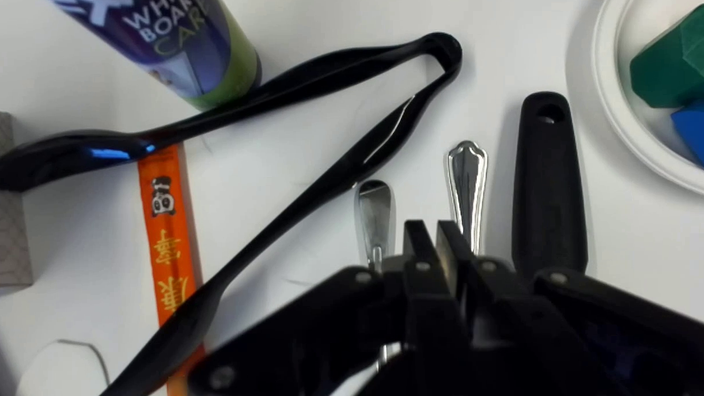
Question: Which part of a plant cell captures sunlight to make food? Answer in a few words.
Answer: The chloroplast

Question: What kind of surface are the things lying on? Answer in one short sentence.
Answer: They are lying on a smooth white surface.

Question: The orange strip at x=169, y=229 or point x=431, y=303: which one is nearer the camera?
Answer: Point x=431, y=303

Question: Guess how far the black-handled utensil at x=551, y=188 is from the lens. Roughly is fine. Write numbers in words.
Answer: Twenty-two centimetres

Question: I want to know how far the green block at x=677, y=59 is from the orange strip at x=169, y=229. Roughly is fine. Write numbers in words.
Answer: Twenty-eight centimetres

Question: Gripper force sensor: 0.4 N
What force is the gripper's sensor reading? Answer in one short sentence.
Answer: The gripper's force sensor reads 0.4 N.

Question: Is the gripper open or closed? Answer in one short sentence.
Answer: The gripper looks closed or nearly closed.

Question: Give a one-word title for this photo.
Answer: Utensils

